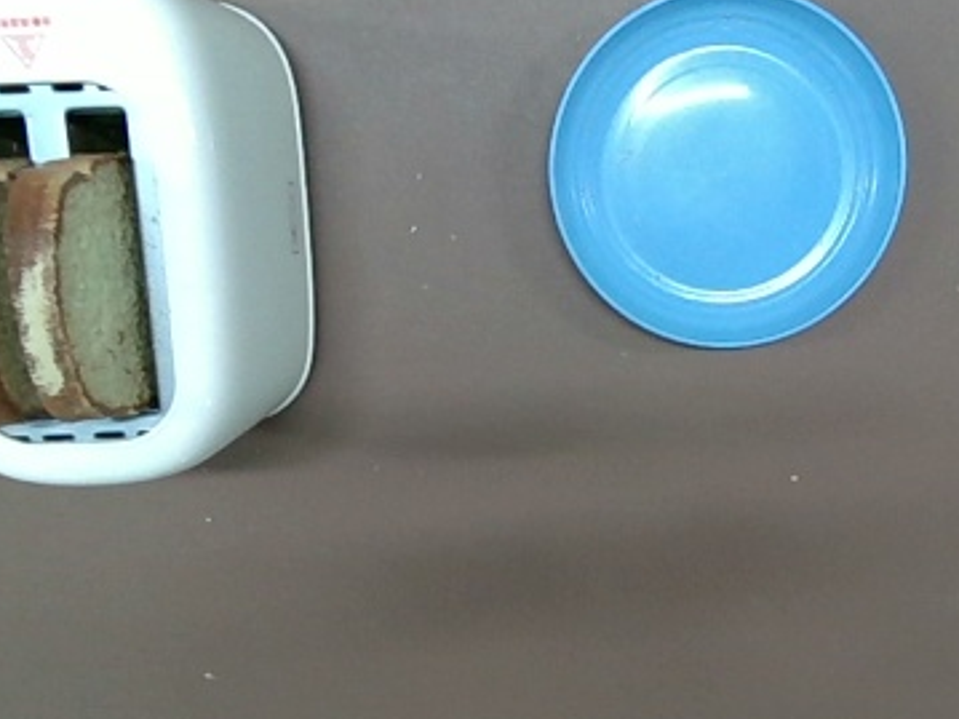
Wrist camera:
The round blue plate measures 198 mm across.
The distance between the lens and the round blue plate is 584 mm.
